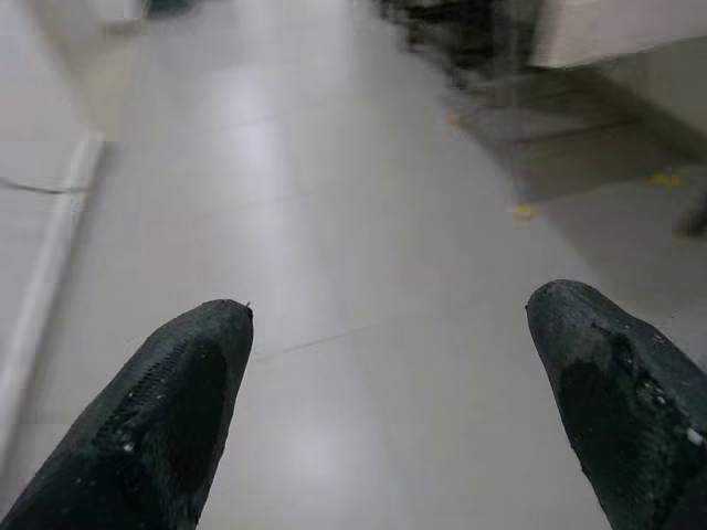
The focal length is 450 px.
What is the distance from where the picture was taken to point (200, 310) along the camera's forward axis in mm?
86

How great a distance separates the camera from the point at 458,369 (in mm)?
905

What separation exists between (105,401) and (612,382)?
76 millimetres

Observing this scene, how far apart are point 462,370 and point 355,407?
0.745 ft

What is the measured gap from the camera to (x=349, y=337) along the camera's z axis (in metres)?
0.971

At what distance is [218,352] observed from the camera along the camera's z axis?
8.1cm

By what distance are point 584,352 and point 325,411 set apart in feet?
2.791

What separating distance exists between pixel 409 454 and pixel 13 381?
2.630 feet

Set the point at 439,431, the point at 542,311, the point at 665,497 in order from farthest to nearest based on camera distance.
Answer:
the point at 439,431 → the point at 542,311 → the point at 665,497

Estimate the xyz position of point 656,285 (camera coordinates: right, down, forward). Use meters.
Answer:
(0.650, 0.046, 0.970)

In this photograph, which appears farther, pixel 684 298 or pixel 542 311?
pixel 684 298

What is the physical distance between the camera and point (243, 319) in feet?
0.307

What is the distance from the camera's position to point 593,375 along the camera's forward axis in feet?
0.246

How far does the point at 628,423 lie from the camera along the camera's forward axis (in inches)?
2.63

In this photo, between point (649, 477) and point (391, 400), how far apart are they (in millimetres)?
854

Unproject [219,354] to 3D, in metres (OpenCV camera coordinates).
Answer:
(-0.025, 0.017, 0.081)

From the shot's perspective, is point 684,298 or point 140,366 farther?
point 684,298

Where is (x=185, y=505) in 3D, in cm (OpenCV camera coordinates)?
(-2.6, 3.7, 7.0)

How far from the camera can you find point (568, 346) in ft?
0.274

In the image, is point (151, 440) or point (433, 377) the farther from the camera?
point (433, 377)

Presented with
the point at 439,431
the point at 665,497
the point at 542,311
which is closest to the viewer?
the point at 665,497

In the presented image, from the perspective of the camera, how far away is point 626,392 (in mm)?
67

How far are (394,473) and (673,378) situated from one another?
83.3cm
